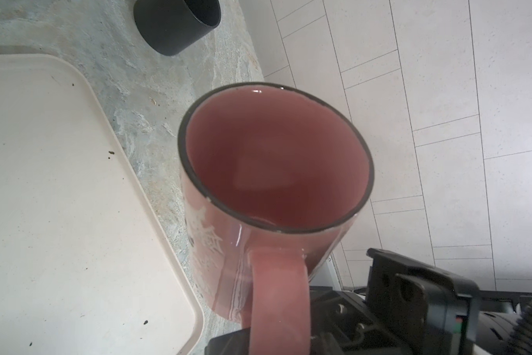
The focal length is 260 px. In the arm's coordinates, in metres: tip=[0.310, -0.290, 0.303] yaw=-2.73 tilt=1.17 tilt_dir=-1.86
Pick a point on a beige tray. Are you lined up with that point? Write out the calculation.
Beige tray: pixel (49, 262)
Going straight down, the gripper lands at: (20, 313)
Error right in the image ~ 0.012 m
Error up in the image ~ 0.044 m
Image right, in the arm's axes = (cos(yaw), sin(yaw)) = (cos(-2.73), sin(-2.73)) = (-0.916, -0.400)
Image up, in the arm's axes = (-sin(yaw), cos(yaw)) = (0.400, -0.916)
Move = error right * image right + error up * image up = 0.012 * (-0.916, -0.400) + 0.044 * (0.400, -0.916) = (0.007, -0.045) m
Goal = tip + move = (0.310, -0.290) + (0.007, -0.045) = (0.317, -0.335) m
Distance to move = sqrt(0.007**2 + (-0.045)**2) = 0.046 m
Lined up (within 0.02 m)? 0.046 >= 0.02, so no
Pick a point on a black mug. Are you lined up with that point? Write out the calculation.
Black mug: pixel (176, 7)
Going straight down, the gripper lands at: (20, 313)
Error right in the image ~ 0.050 m
Error up in the image ~ 0.348 m
Image right, in the arm's axes = (cos(yaw), sin(yaw)) = (cos(-2.73), sin(-2.73)) = (-0.916, -0.400)
Image up, in the arm's axes = (-sin(yaw), cos(yaw)) = (0.400, -0.916)
Move = error right * image right + error up * image up = 0.050 * (-0.916, -0.400) + 0.348 * (0.400, -0.916) = (0.093, -0.339) m
Goal = tip + move = (0.310, -0.290) + (0.093, -0.339) = (0.403, -0.629) m
Distance to move = sqrt(0.093**2 + (-0.339)**2) = 0.352 m
Lined up (within 0.02 m)? 0.352 >= 0.02, so no
